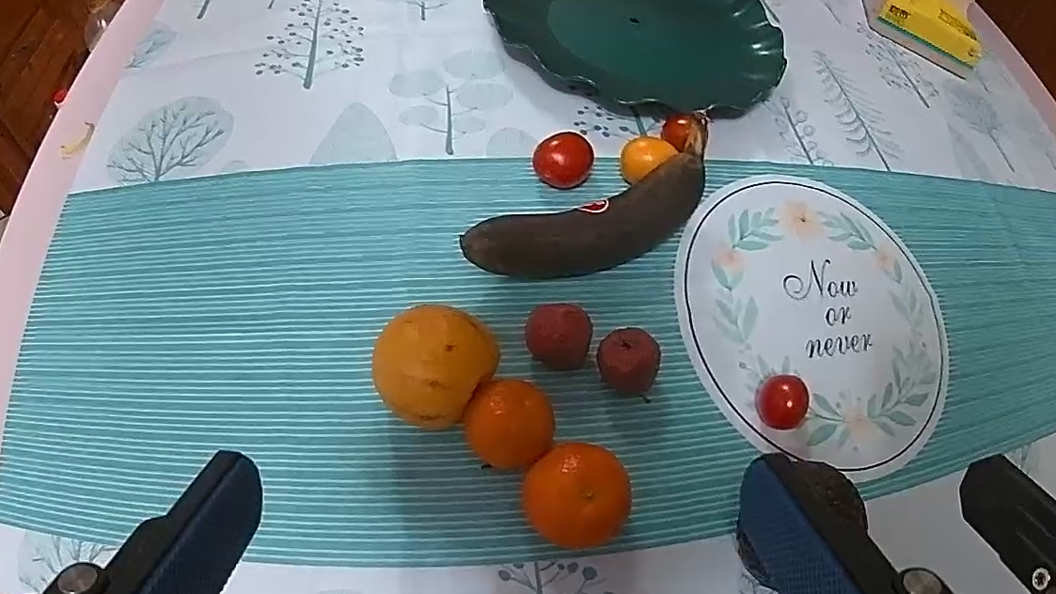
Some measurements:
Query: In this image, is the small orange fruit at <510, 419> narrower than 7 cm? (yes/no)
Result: Yes
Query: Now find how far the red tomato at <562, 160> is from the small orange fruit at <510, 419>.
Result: Around 15.4 cm, point to point.
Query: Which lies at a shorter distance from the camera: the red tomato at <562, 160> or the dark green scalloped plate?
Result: The red tomato is closer to the camera.
